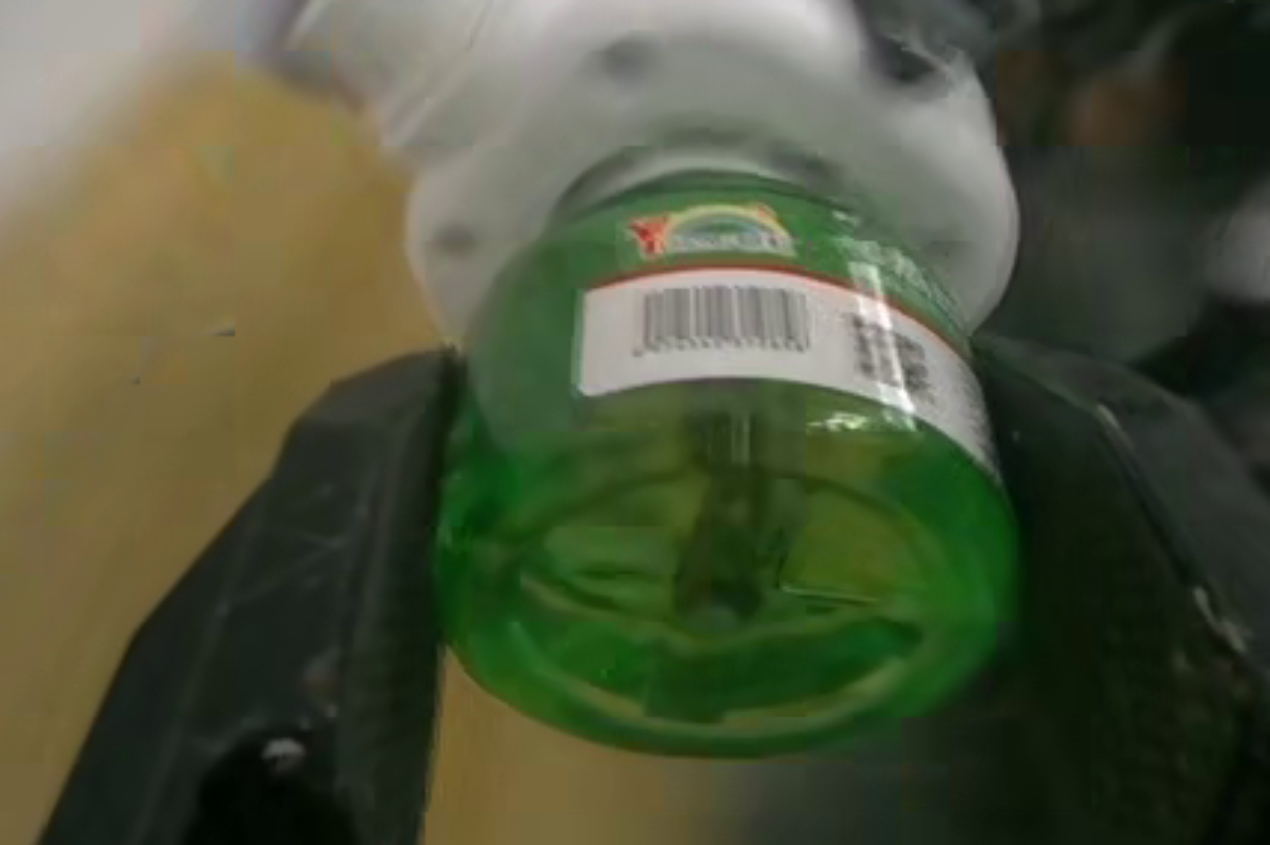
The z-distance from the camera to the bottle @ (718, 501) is 8.0 centimetres.
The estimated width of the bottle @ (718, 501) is 3.9 centimetres.
